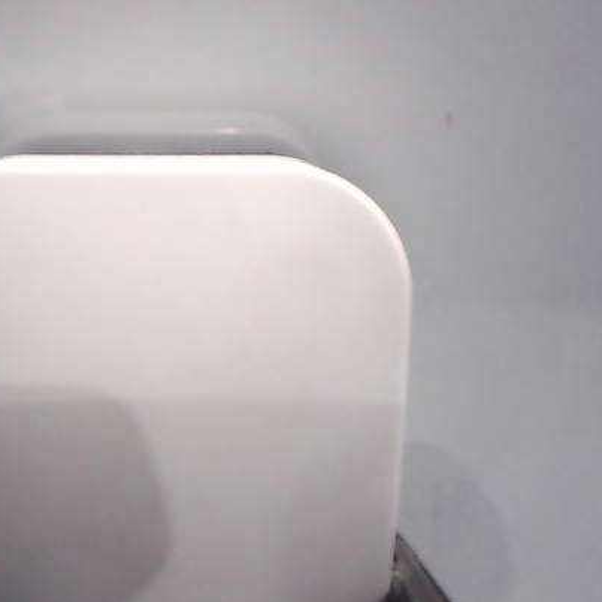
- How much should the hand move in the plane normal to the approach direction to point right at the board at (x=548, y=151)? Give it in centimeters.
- right by 5.7 centimeters and up by 4.5 centimeters
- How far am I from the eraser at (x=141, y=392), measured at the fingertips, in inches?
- approx. 1.3 inches
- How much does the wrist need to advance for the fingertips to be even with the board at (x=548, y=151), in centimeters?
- approx. 3.8 centimeters
